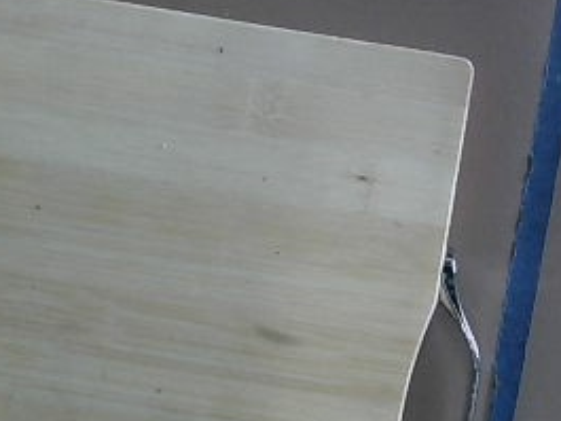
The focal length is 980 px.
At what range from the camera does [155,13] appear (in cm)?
32.6

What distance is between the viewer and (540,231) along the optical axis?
32.7 centimetres

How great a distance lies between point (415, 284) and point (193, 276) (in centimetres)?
7.3

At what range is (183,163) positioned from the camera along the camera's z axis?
0.326 metres

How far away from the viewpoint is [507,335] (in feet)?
1.084

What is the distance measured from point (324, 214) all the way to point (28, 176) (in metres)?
0.098

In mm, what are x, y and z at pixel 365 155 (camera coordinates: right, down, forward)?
(28, -18, 321)

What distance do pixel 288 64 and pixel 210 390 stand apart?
0.111 m

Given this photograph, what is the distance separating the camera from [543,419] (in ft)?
1.085

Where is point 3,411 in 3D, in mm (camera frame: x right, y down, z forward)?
(-91, 67, 337)

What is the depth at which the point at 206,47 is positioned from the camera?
324 mm

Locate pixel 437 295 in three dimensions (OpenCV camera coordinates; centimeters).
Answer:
(5.2, 2.8, 32.2)

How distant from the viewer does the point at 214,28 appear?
324 mm

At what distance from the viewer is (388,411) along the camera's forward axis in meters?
0.326

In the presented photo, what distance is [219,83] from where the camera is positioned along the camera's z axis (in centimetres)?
32.4

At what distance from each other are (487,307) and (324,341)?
0.057 meters

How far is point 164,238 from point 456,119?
104mm

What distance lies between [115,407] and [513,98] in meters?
0.169
